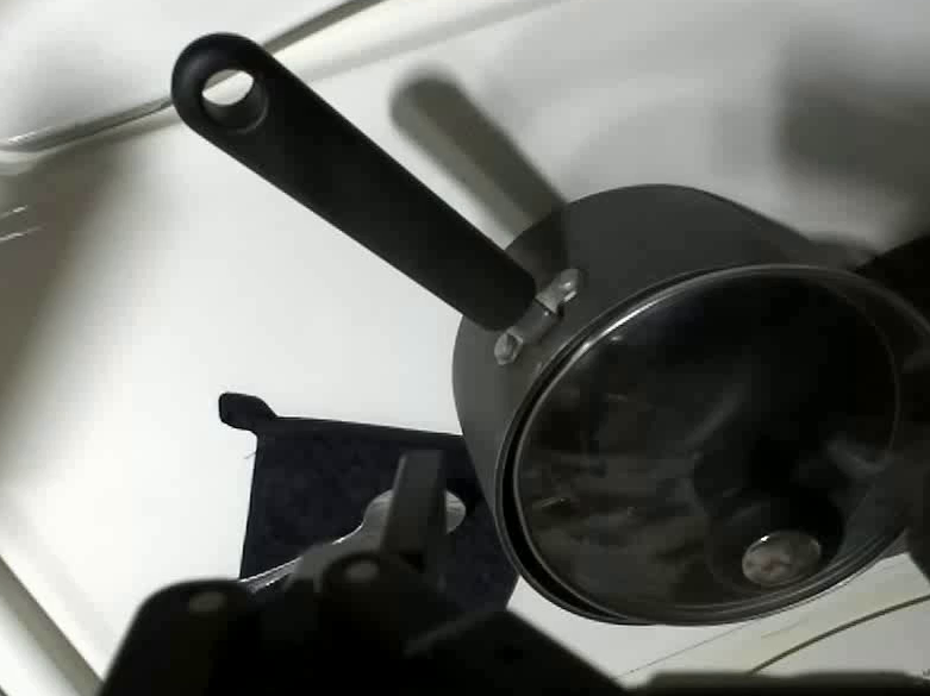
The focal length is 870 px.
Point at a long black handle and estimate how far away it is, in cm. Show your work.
Location: (359, 188)
Edges: (181, 54), (526, 312)
Span in the image = sqrt((526 - 181)^2 + (312 - 54)^2) = 431 px
Actual span ≈ 14.7 cm
Depth = focal length * actual span / span in the image = 870 * 14.7 / 431 = 29.7 cm
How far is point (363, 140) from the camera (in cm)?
29.8
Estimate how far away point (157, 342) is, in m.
0.41
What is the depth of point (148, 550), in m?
0.46
